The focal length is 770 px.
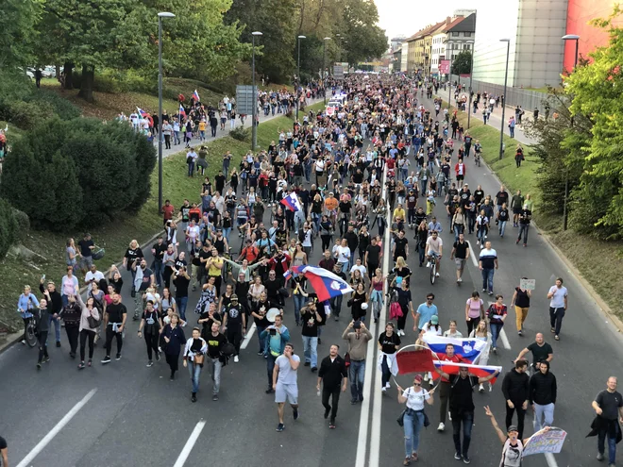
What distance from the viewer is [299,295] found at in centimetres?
1677

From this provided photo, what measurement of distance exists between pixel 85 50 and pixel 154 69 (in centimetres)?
458

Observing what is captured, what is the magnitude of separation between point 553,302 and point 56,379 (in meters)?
10.1

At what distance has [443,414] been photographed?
38.8ft

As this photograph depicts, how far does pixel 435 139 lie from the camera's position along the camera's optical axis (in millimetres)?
42094

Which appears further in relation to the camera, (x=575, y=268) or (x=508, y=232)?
(x=508, y=232)

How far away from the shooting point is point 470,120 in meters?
67.7

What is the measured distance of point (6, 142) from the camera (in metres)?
27.8

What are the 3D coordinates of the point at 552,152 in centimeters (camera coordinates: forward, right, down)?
(2731, 853, -287)

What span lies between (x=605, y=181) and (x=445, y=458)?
14.7 meters

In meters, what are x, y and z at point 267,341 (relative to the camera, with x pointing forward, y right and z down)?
(13.52, -0.77, 1.88)

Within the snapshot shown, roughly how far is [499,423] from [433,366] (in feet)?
5.76

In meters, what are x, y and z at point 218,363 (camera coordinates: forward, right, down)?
(12.84, -1.55, 2.17)

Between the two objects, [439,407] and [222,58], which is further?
[222,58]

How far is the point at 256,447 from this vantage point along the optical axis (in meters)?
11.1

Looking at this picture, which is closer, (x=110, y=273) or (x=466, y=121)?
(x=110, y=273)

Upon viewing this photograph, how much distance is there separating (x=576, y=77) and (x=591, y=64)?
3.18 ft

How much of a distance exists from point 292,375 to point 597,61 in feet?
50.9

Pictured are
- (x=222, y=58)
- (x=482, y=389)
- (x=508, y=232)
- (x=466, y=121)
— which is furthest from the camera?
(x=466, y=121)

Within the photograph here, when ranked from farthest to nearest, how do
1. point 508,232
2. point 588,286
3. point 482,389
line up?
point 508,232
point 588,286
point 482,389

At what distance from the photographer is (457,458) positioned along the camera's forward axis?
10.9m

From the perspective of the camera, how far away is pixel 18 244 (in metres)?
20.4

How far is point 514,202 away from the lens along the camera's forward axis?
27109 millimetres
